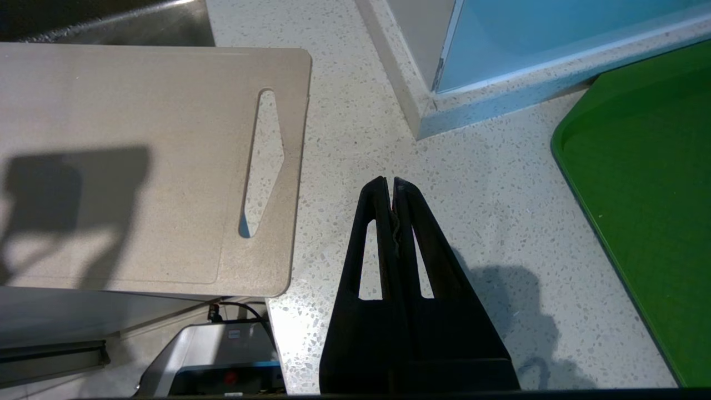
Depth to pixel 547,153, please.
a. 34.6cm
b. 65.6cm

a. 34.6cm

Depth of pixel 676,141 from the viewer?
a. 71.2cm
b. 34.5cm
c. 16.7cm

b. 34.5cm

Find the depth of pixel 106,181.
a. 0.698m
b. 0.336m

b. 0.336m

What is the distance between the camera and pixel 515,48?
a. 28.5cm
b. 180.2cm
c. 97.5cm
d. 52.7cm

a. 28.5cm

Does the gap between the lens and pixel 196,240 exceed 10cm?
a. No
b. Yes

b. Yes

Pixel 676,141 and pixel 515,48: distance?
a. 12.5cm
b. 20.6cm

b. 20.6cm

